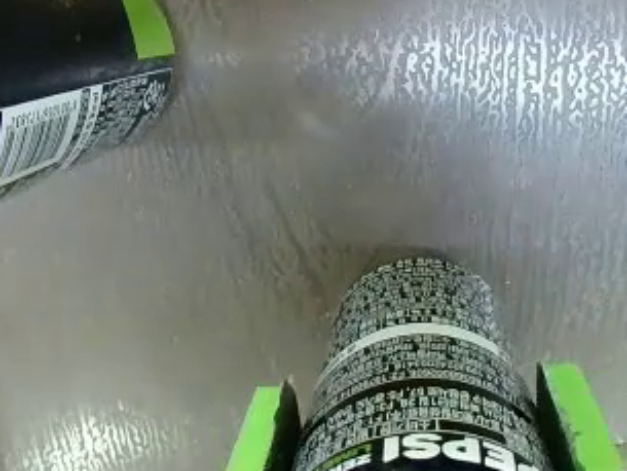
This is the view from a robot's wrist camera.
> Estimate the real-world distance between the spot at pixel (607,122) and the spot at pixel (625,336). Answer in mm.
68
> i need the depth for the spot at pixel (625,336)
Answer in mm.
218
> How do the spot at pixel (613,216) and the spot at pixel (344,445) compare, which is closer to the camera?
spot at pixel (344,445)
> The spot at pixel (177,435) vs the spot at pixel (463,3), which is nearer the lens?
spot at pixel (463,3)
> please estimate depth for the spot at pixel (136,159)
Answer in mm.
218
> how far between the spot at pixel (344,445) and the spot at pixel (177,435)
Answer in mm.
148
